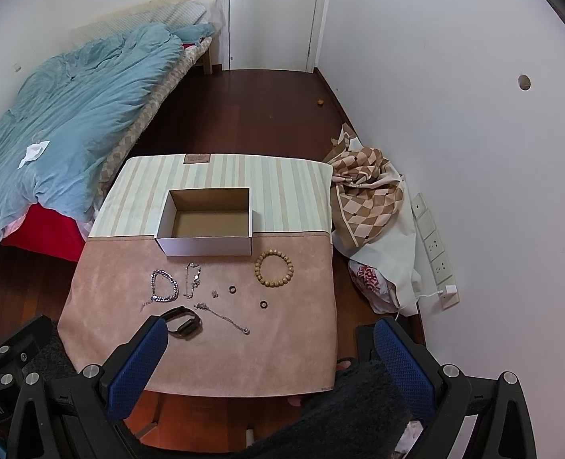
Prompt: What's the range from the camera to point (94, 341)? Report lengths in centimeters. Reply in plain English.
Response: The estimated depth of point (94, 341) from the camera is 34.2cm.

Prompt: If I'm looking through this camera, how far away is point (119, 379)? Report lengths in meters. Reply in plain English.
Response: Point (119, 379) appears at a camera distance of 0.057m.

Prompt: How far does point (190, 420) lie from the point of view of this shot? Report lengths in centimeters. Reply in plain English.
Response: From the viewpoint of this photo, point (190, 420) is 59.9cm away.

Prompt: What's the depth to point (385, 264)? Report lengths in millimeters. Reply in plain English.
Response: The camera is separated from point (385, 264) by 790mm.

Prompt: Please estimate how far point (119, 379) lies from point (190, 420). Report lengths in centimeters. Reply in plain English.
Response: distance from point (119, 379) to point (190, 420) is roughly 83.7cm

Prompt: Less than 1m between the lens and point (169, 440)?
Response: Yep.

